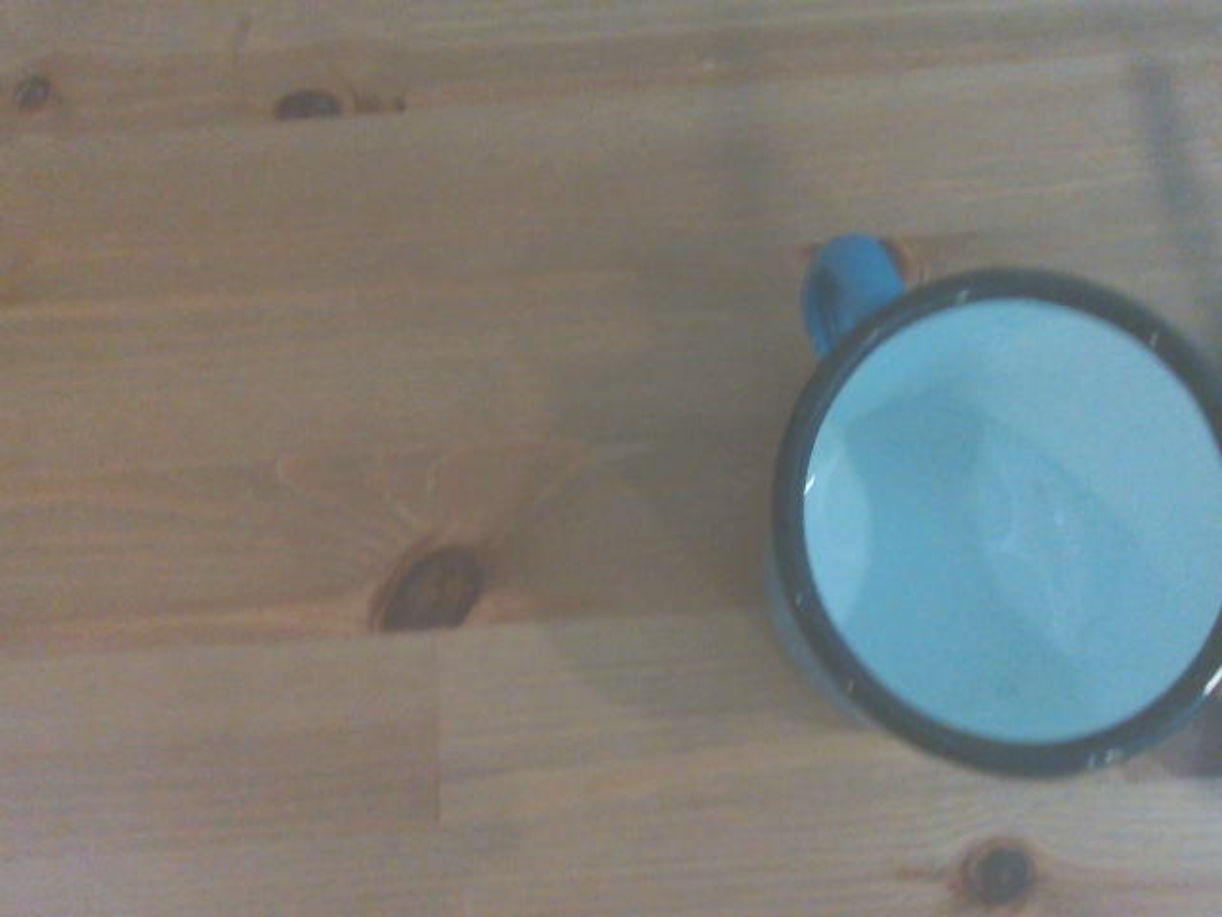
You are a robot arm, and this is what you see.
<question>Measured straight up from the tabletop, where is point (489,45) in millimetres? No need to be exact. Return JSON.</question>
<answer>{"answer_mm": 0}</answer>
